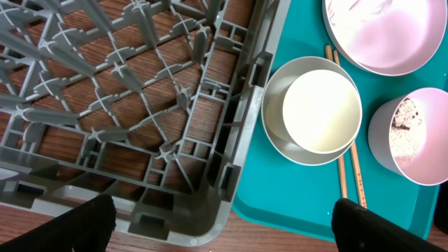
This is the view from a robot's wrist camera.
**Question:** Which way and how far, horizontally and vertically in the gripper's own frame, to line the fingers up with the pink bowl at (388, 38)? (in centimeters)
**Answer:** You'd move 22.8 cm right and 4.5 cm up.

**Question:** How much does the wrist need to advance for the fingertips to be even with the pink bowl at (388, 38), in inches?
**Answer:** 10.5 in forward.

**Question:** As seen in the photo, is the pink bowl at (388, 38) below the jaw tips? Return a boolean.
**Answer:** False.

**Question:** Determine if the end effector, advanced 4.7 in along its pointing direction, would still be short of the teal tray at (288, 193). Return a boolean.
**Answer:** True

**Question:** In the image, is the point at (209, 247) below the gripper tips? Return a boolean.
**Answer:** True.

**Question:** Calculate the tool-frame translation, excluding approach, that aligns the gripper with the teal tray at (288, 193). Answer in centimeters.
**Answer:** Shift 8.2 cm right and 13.3 cm down.

